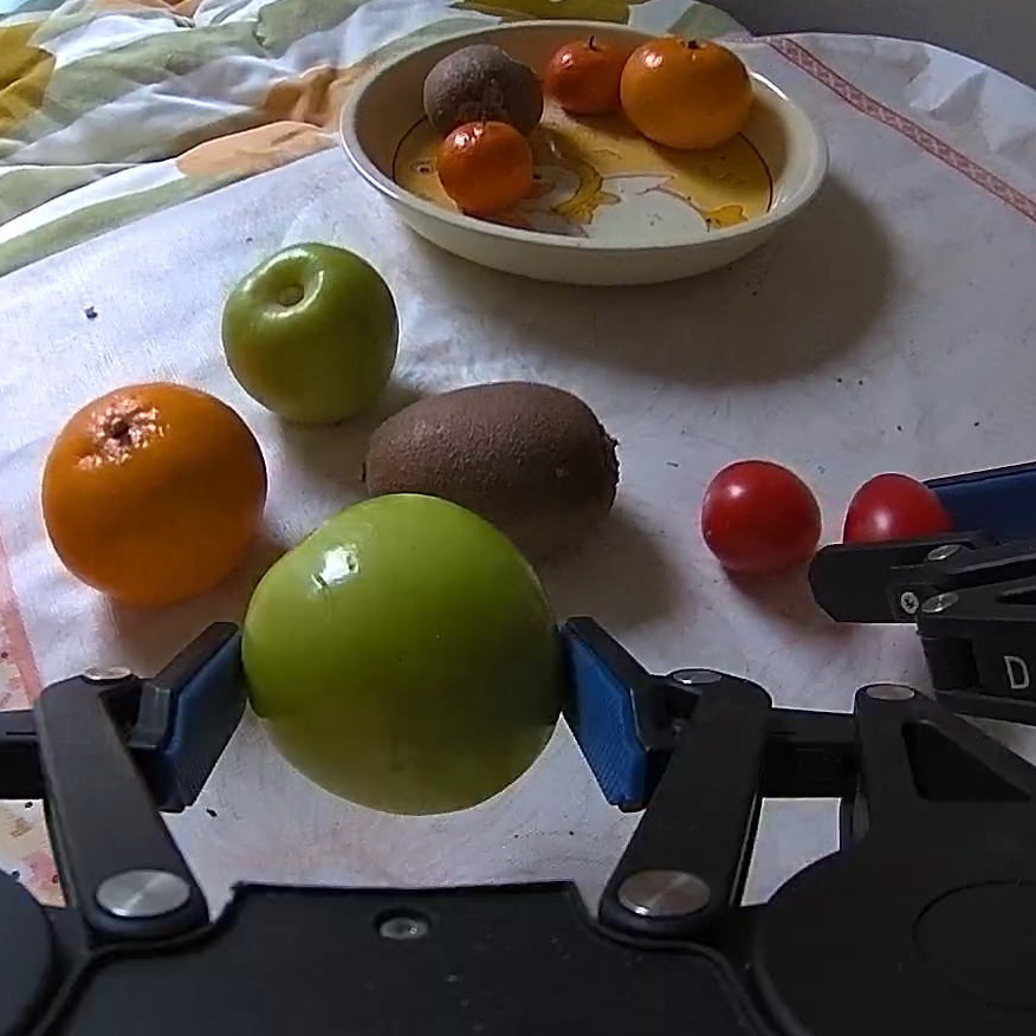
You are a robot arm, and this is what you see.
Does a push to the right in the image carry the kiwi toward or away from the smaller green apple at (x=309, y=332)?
away from
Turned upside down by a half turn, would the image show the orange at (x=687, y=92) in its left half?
yes
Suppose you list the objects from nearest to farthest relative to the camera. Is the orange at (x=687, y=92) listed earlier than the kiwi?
no
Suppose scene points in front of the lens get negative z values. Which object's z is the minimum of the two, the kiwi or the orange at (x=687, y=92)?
the orange
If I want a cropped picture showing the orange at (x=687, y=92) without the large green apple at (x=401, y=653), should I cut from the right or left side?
left
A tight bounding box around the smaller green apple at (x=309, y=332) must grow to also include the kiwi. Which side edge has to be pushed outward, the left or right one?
right
